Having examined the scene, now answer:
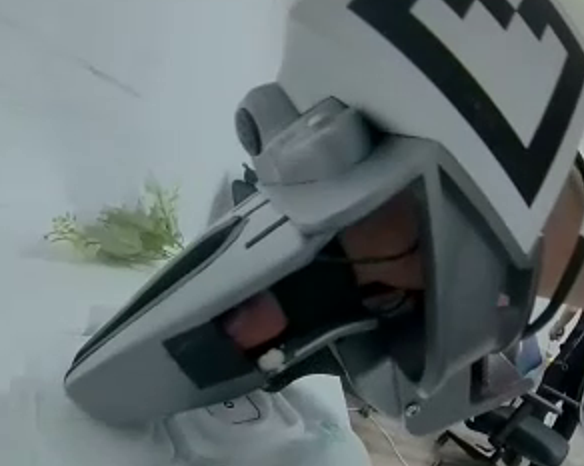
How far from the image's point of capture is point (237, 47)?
4.752ft

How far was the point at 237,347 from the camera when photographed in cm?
8.8

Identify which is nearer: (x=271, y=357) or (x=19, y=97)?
(x=271, y=357)

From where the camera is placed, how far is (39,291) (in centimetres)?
21.4

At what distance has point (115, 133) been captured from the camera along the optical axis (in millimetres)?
752

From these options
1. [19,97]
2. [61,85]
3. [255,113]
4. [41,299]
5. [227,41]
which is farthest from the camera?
[227,41]

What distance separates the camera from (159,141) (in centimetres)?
104.0

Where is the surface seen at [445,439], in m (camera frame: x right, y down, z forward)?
(1.095, 1.280, 1.652)

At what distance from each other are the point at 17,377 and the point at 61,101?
2.014ft

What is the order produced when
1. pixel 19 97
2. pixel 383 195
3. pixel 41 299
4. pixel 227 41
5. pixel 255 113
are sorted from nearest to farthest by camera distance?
pixel 383 195
pixel 255 113
pixel 41 299
pixel 19 97
pixel 227 41

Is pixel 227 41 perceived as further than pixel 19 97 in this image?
Yes

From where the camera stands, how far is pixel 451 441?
1.693 metres

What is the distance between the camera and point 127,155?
85.4 cm

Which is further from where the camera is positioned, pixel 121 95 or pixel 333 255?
pixel 121 95

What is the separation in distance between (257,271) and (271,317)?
18 millimetres

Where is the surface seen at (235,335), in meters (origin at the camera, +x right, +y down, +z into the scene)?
(-0.017, 0.031, 0.088)

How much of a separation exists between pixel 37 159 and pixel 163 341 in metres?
0.643

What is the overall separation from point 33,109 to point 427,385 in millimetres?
686

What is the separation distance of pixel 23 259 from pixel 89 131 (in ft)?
1.642

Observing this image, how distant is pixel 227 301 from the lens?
0.084 metres

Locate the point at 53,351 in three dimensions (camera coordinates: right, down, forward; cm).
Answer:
(-16.1, 7.2, 15.3)

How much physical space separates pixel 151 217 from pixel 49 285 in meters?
0.153

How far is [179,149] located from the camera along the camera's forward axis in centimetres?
124.7
